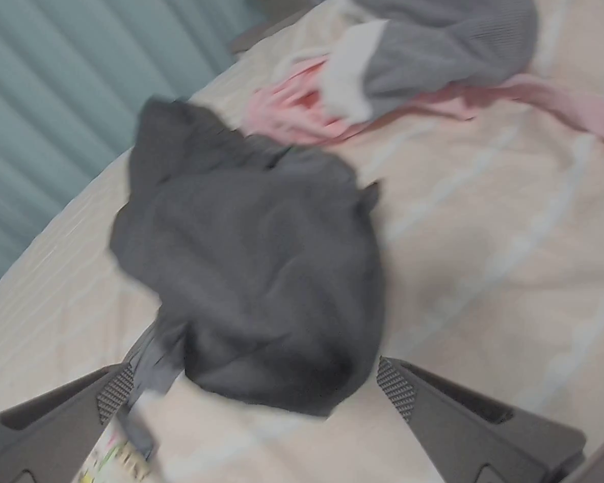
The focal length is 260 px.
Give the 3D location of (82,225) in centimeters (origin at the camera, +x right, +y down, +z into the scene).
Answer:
(-55.0, -3.7, 52.2)

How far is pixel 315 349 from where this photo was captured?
134 mm

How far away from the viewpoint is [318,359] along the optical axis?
5.37 inches

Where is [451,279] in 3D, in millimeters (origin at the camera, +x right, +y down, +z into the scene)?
(105, 27, 176)

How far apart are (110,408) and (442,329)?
180mm

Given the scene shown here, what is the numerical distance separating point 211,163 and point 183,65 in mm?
1099

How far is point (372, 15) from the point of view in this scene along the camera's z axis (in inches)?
12.28

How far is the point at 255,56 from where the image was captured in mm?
674

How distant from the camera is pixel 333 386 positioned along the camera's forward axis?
0.452 ft

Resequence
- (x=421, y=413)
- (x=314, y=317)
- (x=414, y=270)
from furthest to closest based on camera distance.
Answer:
(x=414, y=270), (x=314, y=317), (x=421, y=413)

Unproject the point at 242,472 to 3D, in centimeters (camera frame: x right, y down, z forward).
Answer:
(-3.3, 15.8, 14.3)

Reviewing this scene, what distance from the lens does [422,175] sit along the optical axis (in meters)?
0.237

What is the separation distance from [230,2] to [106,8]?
582 millimetres

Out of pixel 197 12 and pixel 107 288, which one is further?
pixel 197 12

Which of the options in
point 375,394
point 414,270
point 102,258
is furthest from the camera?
point 102,258

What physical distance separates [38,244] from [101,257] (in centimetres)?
64.2

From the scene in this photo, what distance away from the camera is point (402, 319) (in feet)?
0.574

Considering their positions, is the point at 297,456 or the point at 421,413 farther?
the point at 297,456

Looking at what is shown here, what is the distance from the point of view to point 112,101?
2.765 feet

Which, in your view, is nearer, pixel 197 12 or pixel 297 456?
pixel 297 456

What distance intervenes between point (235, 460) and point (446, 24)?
18.17 inches

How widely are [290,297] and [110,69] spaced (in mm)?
1235

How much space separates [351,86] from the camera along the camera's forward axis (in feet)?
0.878
